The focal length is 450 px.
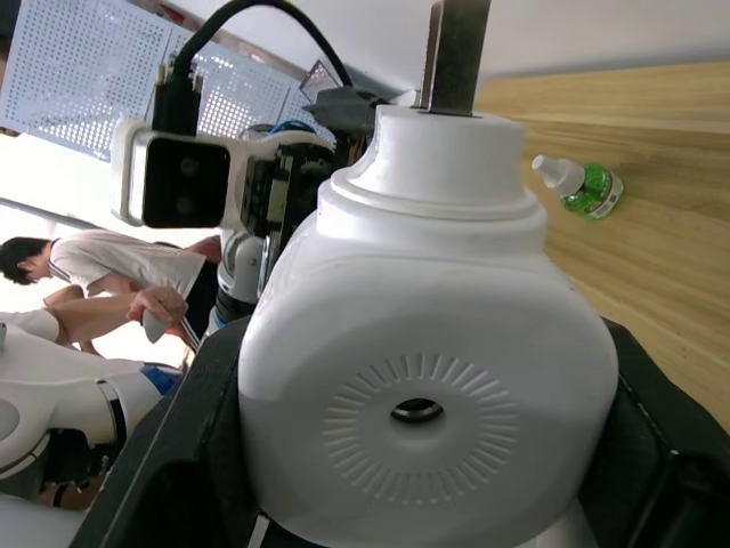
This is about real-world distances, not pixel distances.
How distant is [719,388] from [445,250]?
0.289 metres

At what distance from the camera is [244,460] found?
70mm

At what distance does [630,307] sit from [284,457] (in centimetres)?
33.5

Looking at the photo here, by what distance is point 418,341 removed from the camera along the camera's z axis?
0.200 ft

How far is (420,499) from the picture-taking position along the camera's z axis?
0.236 ft

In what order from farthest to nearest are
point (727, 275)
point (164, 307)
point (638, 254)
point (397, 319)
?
point (164, 307), point (638, 254), point (727, 275), point (397, 319)

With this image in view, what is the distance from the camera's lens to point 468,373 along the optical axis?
63 mm

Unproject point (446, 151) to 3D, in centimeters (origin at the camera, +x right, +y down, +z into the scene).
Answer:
(1.1, -1.6, 6.0)

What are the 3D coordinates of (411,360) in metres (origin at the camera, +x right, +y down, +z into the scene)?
(0.007, 0.012, 0.062)

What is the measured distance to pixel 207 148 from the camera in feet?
0.660

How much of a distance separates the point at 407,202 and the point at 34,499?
31.5 centimetres

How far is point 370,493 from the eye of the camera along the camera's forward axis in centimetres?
7.1

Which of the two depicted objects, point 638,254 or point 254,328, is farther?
point 638,254

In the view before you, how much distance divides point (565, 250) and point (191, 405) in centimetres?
40.2

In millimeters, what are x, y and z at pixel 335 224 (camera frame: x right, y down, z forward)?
(-4, -7, 69)

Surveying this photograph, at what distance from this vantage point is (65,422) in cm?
29.7

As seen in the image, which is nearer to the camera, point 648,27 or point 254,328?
point 254,328

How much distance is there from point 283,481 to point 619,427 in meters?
0.051

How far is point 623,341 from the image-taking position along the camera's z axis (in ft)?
0.251

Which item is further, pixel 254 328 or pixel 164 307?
pixel 164 307

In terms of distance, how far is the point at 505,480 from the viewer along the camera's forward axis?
2.76 inches

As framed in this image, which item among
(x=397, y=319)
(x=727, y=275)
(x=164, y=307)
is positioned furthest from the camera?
(x=164, y=307)
